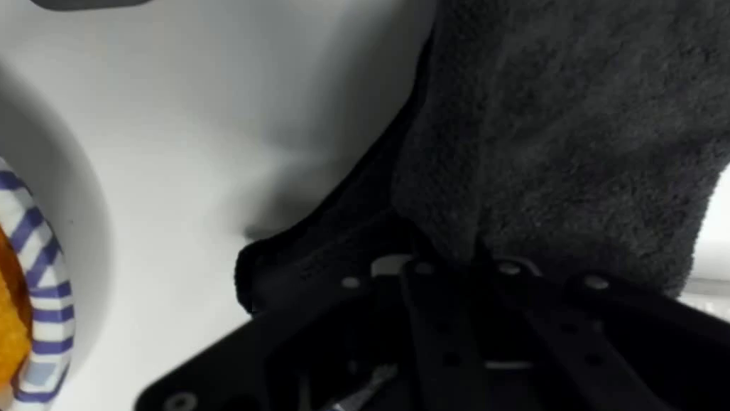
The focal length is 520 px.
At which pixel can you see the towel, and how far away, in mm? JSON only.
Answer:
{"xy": [597, 94], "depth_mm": 161}

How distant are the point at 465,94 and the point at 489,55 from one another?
1.3cm

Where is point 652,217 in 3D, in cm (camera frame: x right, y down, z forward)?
(8.9, 0.4, 16.7)

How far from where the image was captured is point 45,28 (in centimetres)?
16.7

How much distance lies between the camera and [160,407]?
0.083 metres

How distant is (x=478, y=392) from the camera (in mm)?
80

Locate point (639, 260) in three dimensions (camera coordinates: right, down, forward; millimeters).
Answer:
(85, 17, 167)

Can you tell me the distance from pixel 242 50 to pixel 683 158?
0.483 ft

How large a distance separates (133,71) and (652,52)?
0.169 m

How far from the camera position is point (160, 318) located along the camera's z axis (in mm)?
205

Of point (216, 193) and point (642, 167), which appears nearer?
point (642, 167)

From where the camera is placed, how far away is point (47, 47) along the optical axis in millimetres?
169

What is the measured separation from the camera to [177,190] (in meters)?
0.190

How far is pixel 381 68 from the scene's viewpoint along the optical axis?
0.185m

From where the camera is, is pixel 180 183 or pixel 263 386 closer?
pixel 263 386

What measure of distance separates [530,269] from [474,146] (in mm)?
35

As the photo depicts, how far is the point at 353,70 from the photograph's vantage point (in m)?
0.184

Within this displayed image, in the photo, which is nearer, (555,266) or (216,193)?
(555,266)
